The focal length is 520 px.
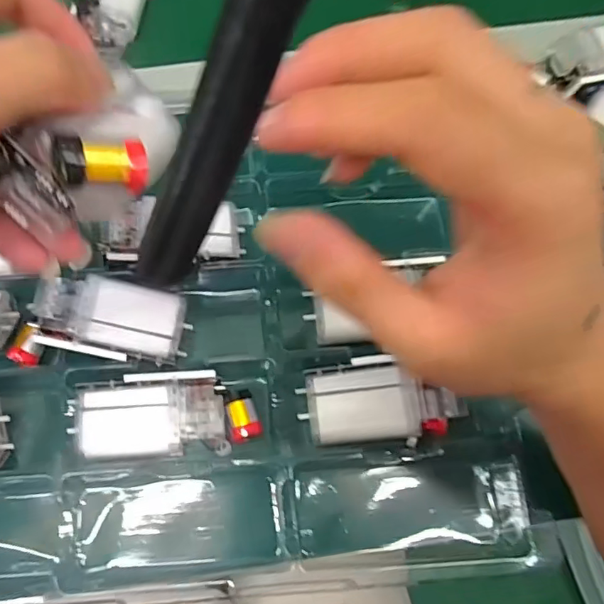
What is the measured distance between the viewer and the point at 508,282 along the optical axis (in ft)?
0.499

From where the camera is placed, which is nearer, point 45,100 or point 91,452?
point 45,100

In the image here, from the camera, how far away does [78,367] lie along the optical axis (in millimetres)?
266

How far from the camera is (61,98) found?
151 millimetres

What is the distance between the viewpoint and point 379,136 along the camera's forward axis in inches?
5.46

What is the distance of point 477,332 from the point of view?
16.2 cm

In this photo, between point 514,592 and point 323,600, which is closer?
point 323,600

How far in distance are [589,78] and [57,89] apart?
359mm

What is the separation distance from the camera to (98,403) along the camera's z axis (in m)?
0.263

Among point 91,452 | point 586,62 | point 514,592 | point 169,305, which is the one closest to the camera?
point 91,452

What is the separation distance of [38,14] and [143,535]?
0.237m

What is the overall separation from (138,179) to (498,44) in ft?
0.351

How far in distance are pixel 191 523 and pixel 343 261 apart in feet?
0.595

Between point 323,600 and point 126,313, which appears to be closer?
point 126,313

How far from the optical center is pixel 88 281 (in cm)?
27.3

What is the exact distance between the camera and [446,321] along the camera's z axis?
161mm

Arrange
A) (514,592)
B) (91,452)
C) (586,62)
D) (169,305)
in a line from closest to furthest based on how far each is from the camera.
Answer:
(91,452), (169,305), (586,62), (514,592)

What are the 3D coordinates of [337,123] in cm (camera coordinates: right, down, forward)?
(0.7, -4.4, 13.9)

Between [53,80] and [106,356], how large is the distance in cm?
15.8

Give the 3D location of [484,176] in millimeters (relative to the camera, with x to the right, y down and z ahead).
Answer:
(43, -29, 138)

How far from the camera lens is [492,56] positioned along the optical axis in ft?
0.495

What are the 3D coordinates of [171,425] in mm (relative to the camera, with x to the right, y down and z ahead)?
(-70, 66, 261)
